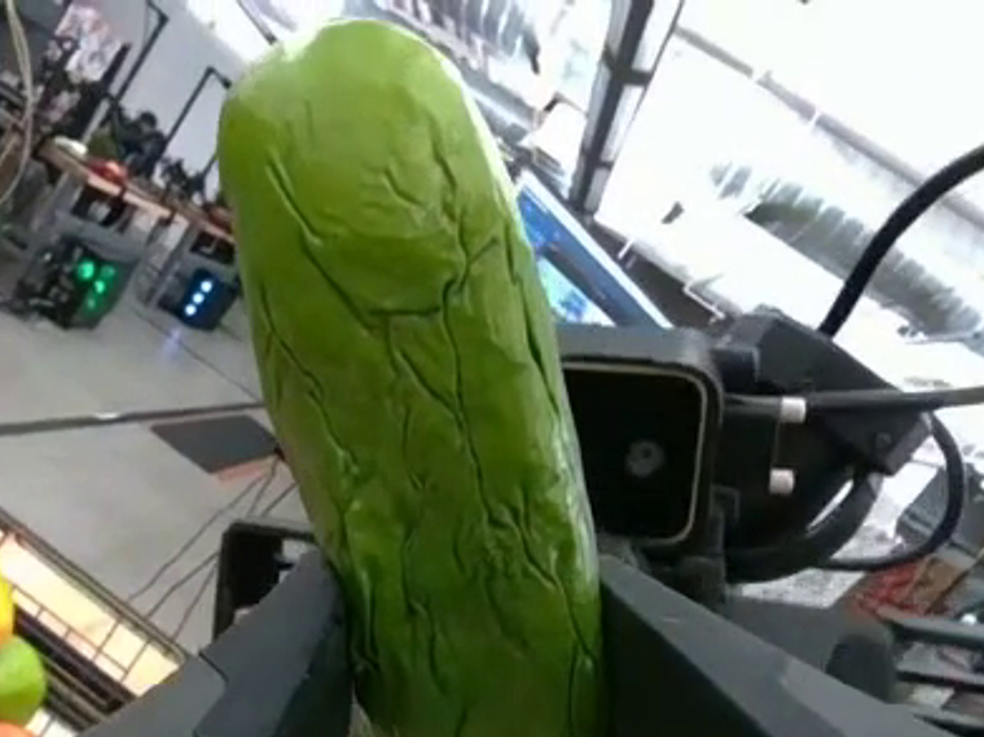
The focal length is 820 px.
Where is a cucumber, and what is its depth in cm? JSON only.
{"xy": [388, 267], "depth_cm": 8.2}
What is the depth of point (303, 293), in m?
0.083
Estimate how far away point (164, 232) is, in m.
5.252
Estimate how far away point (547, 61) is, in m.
4.577
